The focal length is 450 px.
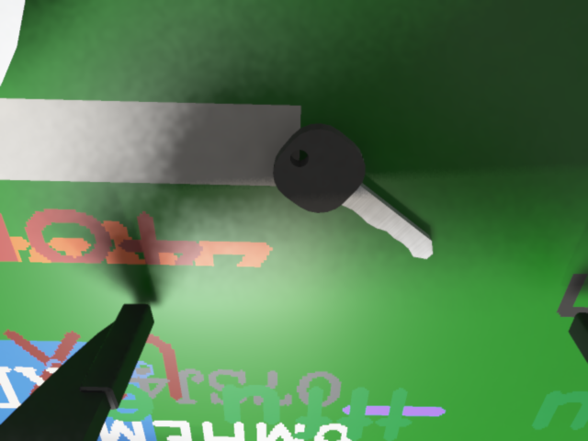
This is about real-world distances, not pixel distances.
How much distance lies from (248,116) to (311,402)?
96mm

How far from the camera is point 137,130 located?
0.319ft

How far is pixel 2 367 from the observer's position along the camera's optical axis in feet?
0.448

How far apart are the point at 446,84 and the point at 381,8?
0.066ft

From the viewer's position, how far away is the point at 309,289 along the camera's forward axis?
0.120 m

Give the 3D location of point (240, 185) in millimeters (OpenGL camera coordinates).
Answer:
(-12, 8, -104)

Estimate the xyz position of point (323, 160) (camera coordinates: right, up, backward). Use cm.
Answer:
(0.6, 1.3, -9.7)

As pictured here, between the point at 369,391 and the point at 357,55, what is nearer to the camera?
the point at 357,55

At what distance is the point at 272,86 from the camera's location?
92mm

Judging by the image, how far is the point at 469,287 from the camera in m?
0.119

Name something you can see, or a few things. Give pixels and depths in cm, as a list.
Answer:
- key (339,184): 10.0 cm

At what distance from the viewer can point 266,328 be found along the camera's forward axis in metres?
0.128

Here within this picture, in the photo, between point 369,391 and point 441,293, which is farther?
point 369,391

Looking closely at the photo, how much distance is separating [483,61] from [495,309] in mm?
68

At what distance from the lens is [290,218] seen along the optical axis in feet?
0.356

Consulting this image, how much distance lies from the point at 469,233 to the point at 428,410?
6.8cm

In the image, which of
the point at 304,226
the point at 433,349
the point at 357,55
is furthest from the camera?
the point at 433,349

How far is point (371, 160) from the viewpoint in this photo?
0.330 feet
